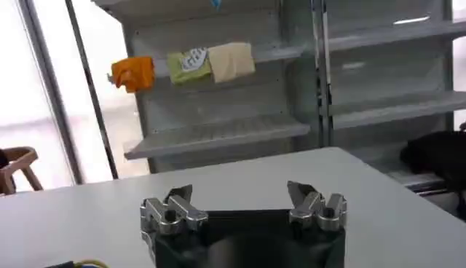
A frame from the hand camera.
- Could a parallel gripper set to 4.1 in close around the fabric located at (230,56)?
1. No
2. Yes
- 1
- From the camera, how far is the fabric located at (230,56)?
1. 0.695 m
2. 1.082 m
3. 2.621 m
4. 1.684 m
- 2
